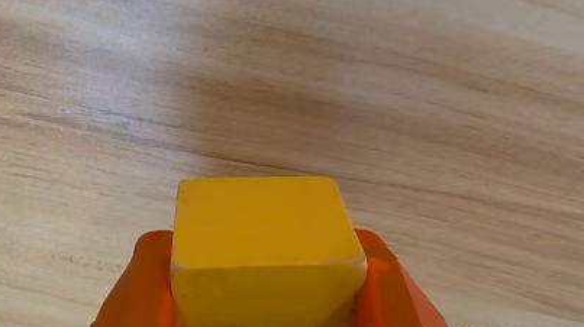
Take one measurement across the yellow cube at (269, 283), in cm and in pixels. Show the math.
True size ≈ 4.0 cm
Opposite edges: (172, 287), (363, 281)
Size in the image = sqrt((363 - 172)^2 + (287 - 281)^2) = 191 px
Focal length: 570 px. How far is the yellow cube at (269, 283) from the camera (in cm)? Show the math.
Depth = focal length * true size / size in the image = 570 * 4.0 / 191 = 11.9 cm
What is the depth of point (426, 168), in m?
0.189
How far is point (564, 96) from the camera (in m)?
0.177
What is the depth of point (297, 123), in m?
0.181
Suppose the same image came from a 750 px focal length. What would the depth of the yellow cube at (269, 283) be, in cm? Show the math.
Depth = focal length * true size / size in the image = 750 * 4.0 / 191 = 15.7 cm
